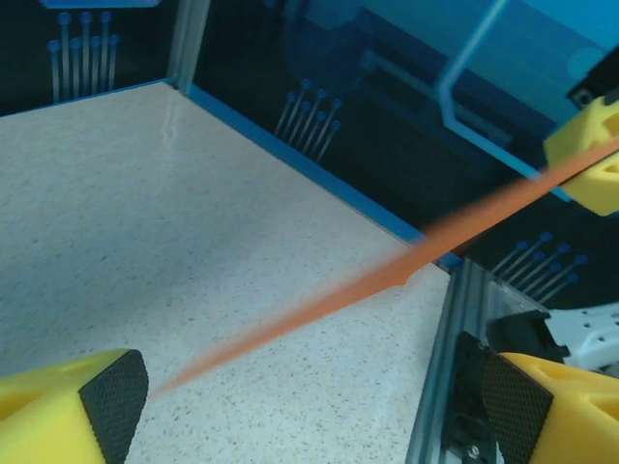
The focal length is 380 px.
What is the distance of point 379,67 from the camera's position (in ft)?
2.219

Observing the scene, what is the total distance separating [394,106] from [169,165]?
1.357ft

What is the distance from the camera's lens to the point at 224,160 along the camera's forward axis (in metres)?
0.680

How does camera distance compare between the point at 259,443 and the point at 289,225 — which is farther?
the point at 289,225

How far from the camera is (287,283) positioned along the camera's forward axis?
0.535 m

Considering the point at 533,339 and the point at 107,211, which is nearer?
the point at 533,339

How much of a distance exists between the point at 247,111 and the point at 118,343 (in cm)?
59.3

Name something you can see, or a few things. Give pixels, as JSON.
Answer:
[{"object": "paper", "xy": [387, 280]}]

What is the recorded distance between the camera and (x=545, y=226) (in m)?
0.682

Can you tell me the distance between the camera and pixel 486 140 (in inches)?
25.90

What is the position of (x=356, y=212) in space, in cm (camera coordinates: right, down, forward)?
(9.1, -3.8, 73.3)

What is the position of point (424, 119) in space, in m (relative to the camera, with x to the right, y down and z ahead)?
(0.209, -0.205, 0.685)

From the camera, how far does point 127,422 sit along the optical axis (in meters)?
0.086

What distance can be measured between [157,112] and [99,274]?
38.8 cm

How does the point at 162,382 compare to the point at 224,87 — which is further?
the point at 224,87

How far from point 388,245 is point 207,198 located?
33.3 centimetres

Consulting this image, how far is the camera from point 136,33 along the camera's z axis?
2.259 feet

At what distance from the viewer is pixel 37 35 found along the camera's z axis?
1.771 feet
